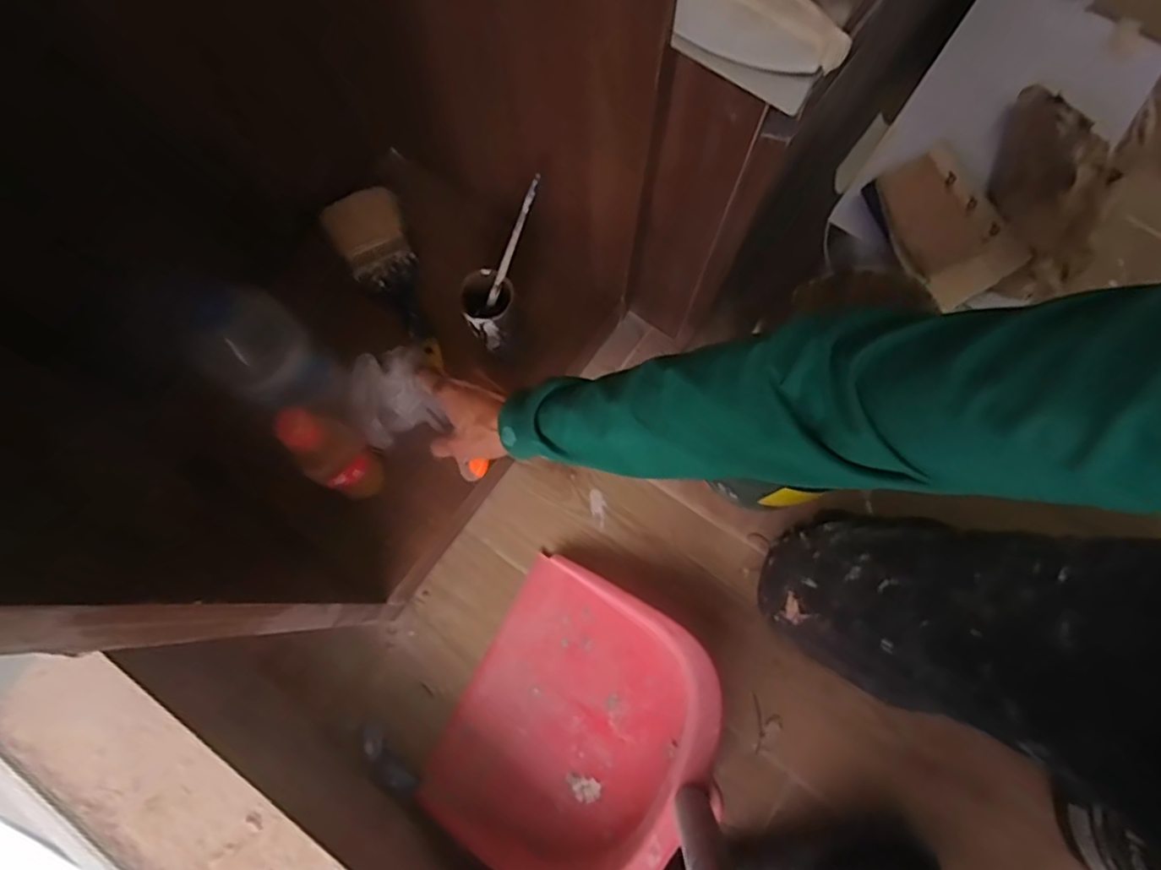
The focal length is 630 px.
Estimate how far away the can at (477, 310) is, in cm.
64.0
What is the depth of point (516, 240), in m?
0.58
